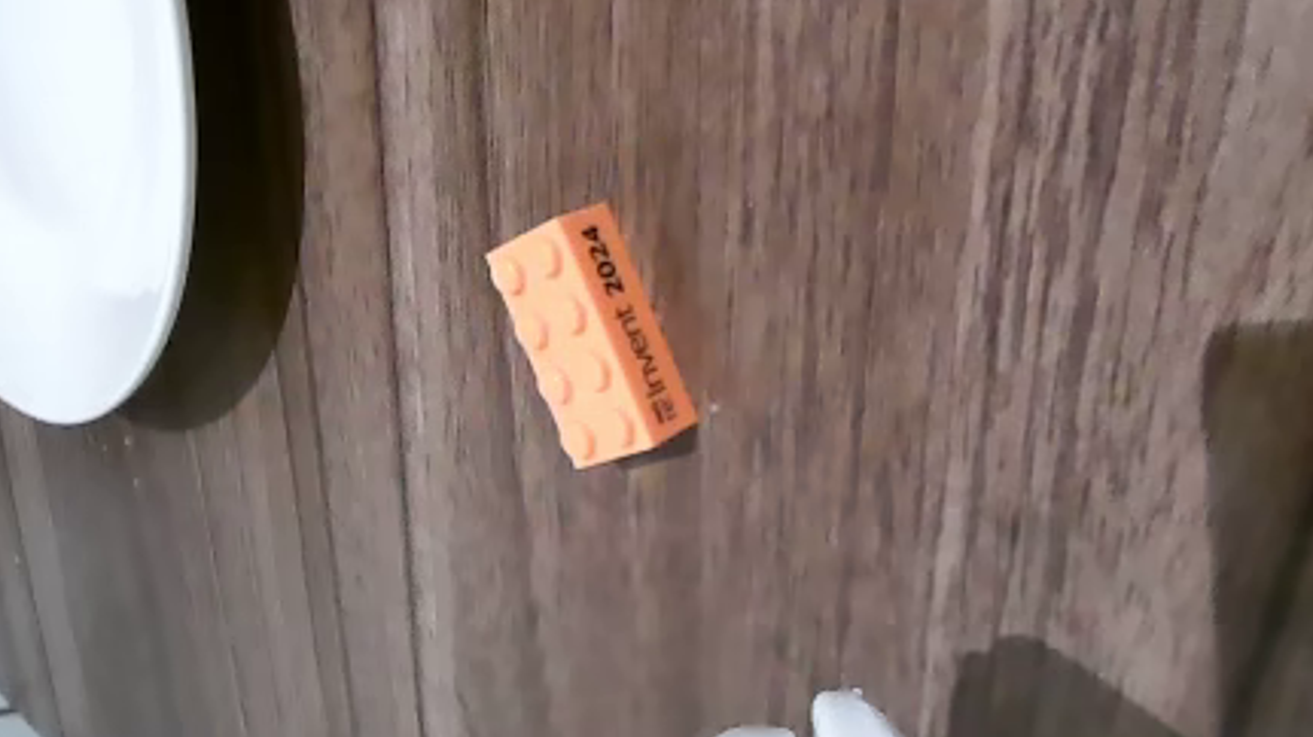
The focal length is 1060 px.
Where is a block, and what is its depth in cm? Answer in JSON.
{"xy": [565, 275], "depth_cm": 15.2}
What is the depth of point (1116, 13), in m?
0.11
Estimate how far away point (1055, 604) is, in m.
0.13
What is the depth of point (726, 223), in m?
0.14
